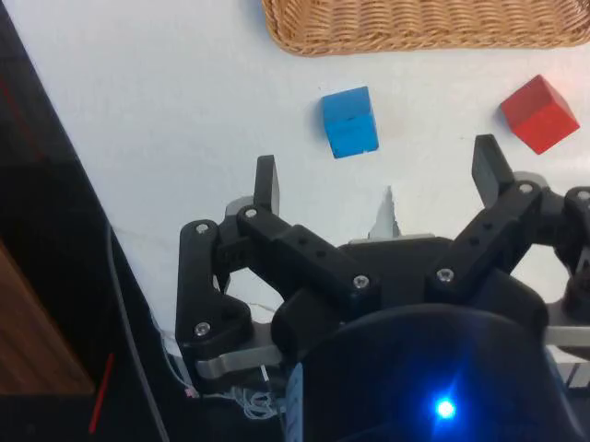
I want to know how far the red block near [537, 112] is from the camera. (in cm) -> 55.5
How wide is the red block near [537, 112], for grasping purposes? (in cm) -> 5.8
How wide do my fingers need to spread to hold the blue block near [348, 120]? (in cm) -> 5.1
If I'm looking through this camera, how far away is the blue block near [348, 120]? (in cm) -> 56.4
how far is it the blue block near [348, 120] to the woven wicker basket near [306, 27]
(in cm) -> 10.2
